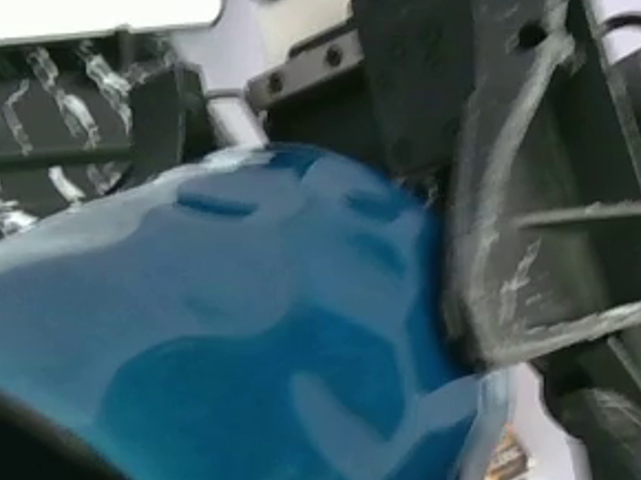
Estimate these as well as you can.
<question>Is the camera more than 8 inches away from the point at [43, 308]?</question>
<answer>no</answer>
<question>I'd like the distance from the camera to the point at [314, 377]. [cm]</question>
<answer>10.5 centimeters</answer>
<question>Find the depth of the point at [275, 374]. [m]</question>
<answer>0.101 meters</answer>
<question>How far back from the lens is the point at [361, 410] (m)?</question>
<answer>0.107 meters</answer>
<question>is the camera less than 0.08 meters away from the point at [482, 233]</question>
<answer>no</answer>
